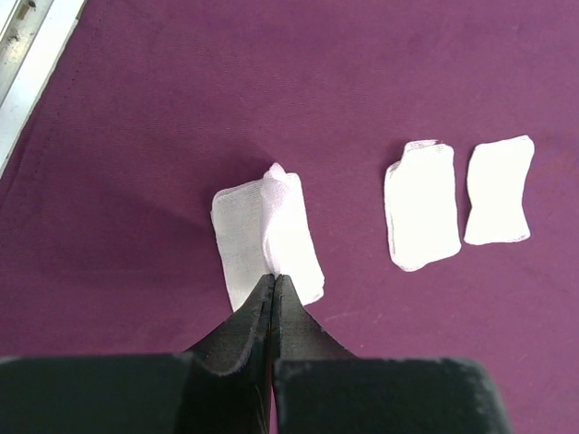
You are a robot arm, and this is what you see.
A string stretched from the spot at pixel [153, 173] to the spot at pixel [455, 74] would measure 6.7 inches.
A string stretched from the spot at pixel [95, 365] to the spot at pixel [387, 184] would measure 7.2 inches.
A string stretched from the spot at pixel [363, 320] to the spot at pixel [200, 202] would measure 4.8 inches.
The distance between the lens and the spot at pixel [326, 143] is 7.1 inches.
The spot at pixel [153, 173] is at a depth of 6.0 inches.
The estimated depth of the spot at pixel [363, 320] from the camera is 8.5 inches.
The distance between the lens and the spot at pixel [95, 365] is 1.3 inches.
